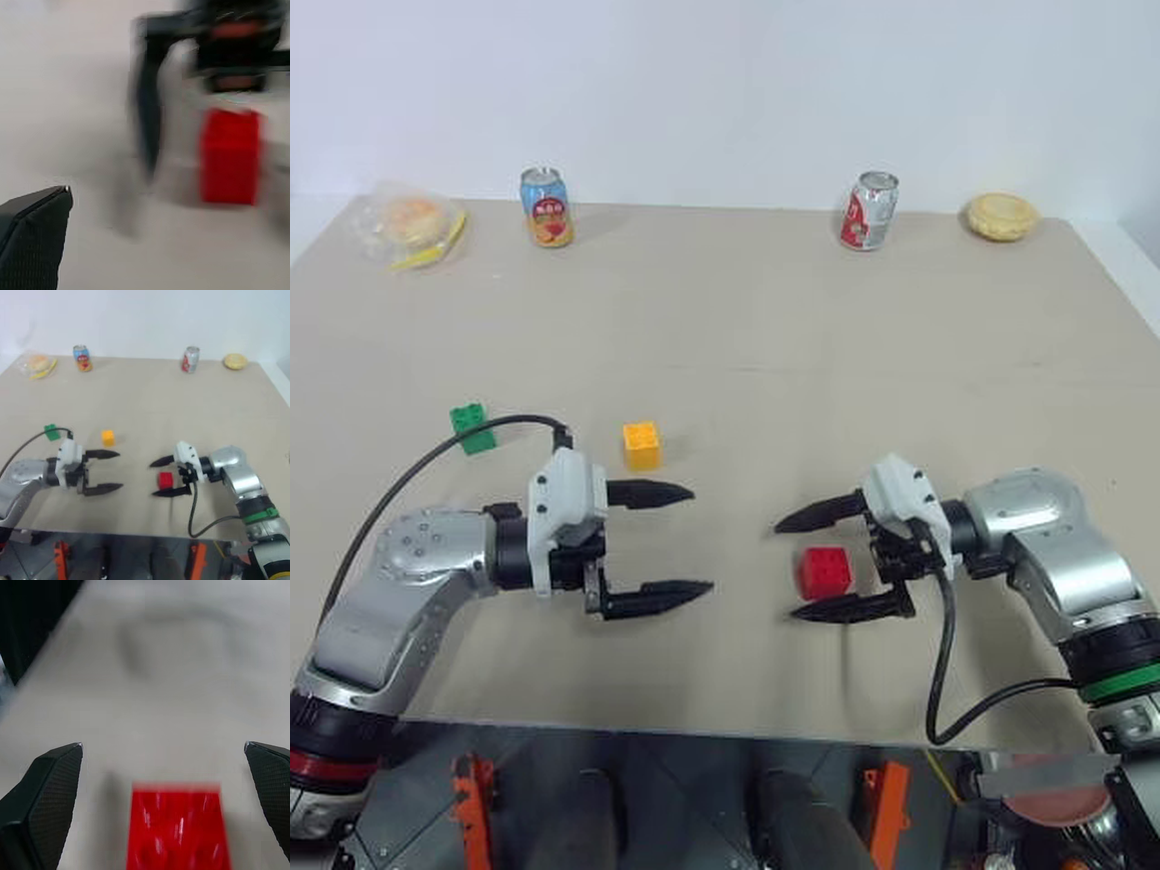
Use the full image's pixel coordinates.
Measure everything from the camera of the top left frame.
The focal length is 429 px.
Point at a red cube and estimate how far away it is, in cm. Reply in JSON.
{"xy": [229, 156], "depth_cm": 20.0}
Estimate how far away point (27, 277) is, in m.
0.07
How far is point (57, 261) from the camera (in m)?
0.09
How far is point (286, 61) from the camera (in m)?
0.23
